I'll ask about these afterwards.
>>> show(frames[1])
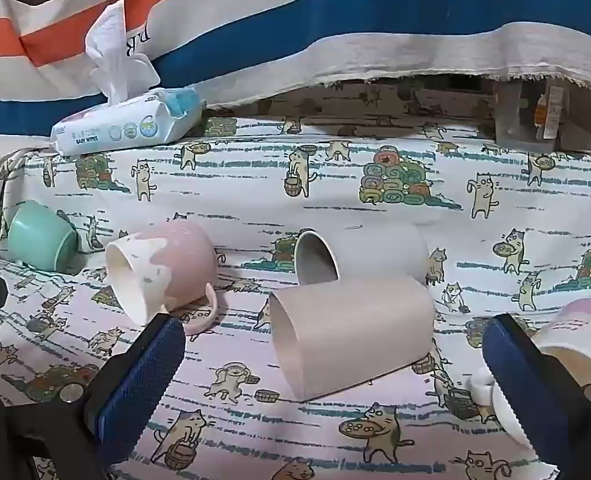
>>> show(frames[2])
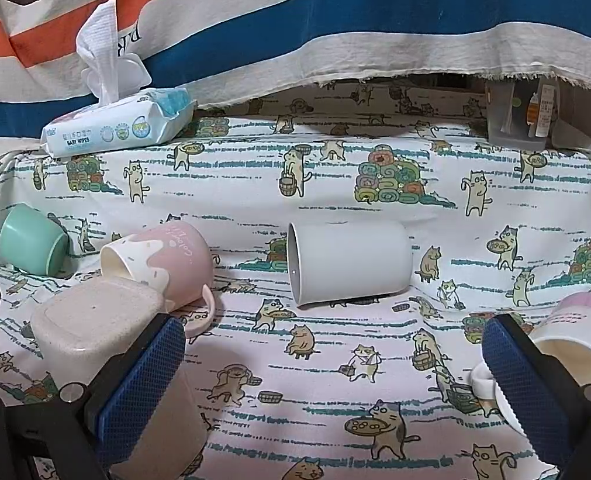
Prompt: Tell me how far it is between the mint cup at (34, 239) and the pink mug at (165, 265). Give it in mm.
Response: 272 millimeters

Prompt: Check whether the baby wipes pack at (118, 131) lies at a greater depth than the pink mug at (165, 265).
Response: yes

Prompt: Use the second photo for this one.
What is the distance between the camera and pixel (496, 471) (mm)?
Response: 153 millimeters

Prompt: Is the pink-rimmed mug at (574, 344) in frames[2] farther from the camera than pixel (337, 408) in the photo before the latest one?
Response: no

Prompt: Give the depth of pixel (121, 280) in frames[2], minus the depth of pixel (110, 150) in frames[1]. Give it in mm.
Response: -235 millimeters

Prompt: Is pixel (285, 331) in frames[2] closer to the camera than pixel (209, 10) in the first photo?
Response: yes

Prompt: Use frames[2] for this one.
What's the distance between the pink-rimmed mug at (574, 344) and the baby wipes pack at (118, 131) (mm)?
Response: 475 millimeters

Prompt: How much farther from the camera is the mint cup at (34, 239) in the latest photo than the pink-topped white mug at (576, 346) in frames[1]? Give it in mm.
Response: 263 millimeters

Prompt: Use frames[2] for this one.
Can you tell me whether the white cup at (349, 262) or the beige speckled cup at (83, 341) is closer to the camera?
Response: the beige speckled cup

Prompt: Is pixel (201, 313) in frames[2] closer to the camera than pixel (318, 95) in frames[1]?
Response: yes

